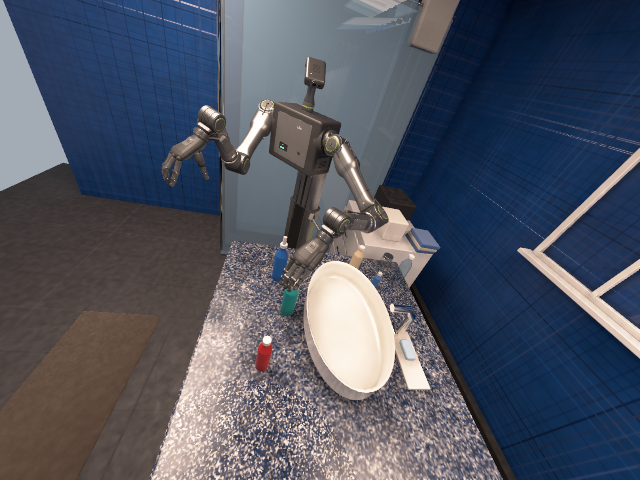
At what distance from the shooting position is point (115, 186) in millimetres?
2592

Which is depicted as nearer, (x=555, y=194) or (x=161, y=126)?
(x=555, y=194)

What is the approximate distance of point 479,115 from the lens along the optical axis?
209.7cm

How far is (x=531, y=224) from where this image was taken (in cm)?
155.0

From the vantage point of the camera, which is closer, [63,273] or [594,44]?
[594,44]

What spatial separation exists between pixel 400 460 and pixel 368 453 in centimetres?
10.7

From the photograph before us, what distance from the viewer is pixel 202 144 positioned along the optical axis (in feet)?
2.871

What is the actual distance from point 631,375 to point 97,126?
4083mm

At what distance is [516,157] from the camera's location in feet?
5.619

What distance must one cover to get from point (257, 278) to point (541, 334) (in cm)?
171.0

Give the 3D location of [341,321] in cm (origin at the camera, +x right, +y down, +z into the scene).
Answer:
(10.0, 37.8, 108.4)

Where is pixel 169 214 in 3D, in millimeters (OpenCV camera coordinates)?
(-1749, -296, 2714)

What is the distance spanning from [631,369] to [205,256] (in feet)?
9.505

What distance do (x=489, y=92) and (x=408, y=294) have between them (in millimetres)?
1979

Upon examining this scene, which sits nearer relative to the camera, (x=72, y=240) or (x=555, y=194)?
(x=555, y=194)

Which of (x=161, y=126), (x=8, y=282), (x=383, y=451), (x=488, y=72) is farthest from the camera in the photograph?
(x=161, y=126)

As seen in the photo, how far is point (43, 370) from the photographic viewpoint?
4.459 feet

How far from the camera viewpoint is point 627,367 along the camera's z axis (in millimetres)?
1069

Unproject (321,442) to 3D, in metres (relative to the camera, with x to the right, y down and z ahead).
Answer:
(0.005, 0.632, 0.729)

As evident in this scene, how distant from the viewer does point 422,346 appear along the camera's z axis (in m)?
1.098

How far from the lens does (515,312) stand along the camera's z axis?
5.149 ft

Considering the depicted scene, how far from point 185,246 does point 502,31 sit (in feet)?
11.412

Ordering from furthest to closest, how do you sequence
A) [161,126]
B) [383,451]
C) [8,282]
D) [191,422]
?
1. [161,126]
2. [8,282]
3. [383,451]
4. [191,422]
